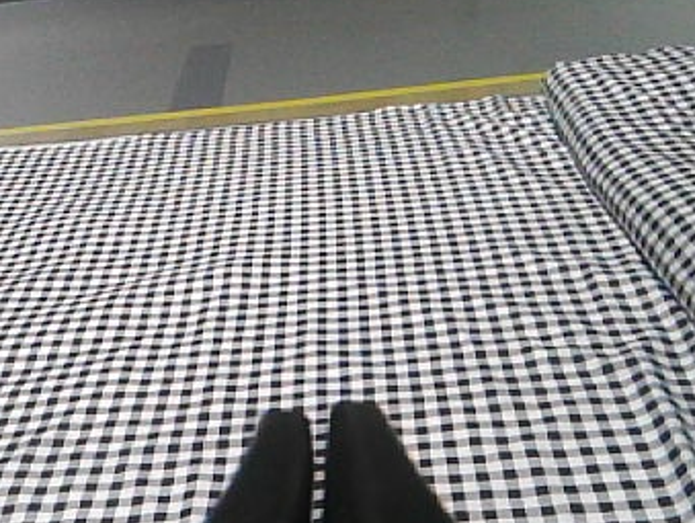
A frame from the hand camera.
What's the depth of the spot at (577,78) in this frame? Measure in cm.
~133.8 centimetres
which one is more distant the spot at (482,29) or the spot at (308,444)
the spot at (482,29)
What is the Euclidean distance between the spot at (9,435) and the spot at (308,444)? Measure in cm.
~80.6 centimetres
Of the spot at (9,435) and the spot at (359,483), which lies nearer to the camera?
the spot at (359,483)
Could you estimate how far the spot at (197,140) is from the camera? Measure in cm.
~144.7 centimetres
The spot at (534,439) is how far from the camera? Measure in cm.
~79.2 centimetres
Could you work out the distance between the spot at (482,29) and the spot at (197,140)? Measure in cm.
~209.7 centimetres
